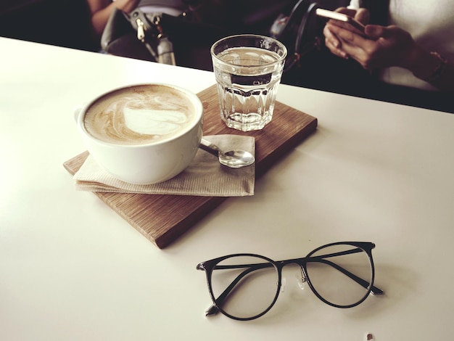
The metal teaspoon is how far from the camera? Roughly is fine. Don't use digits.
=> forty-nine centimetres
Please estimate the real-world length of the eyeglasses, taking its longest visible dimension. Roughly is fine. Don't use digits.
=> thirteen centimetres
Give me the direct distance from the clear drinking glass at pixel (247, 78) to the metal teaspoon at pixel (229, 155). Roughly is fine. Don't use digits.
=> nine centimetres
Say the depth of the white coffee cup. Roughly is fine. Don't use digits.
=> forty-five centimetres
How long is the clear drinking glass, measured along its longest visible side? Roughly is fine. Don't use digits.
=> ten centimetres
